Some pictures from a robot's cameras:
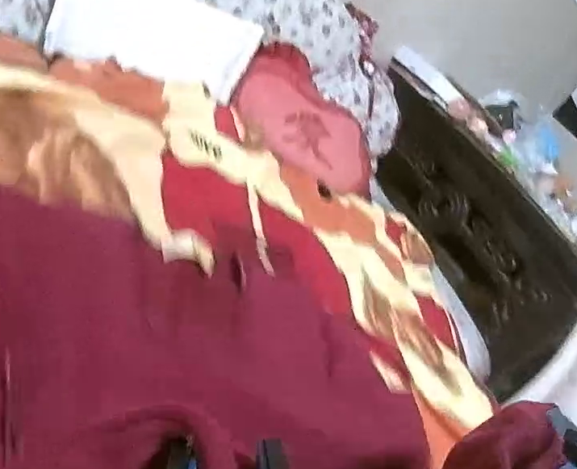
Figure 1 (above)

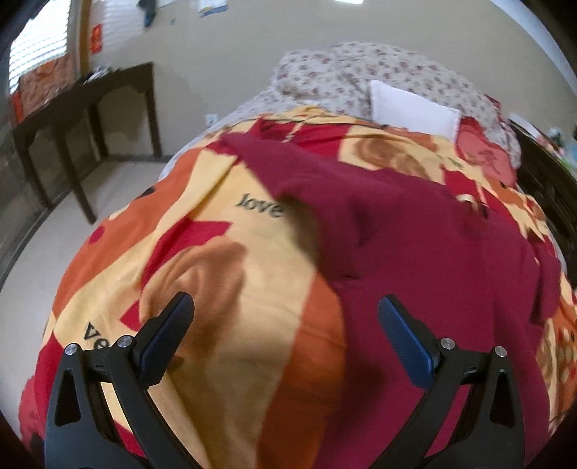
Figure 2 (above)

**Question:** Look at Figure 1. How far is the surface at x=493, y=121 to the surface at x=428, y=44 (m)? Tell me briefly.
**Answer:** Best guess: 0.36 meters.

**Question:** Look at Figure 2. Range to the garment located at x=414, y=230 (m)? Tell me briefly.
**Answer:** It's 0.23 meters away.

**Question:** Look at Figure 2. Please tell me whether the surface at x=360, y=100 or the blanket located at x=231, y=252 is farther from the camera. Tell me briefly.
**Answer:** The surface at x=360, y=100 is more distant.

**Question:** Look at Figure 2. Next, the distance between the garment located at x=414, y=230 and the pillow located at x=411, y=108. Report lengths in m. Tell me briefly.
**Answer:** It comes to 0.73 meters.

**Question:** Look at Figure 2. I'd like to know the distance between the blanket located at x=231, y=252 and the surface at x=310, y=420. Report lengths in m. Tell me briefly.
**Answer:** Around 0.16 meters.

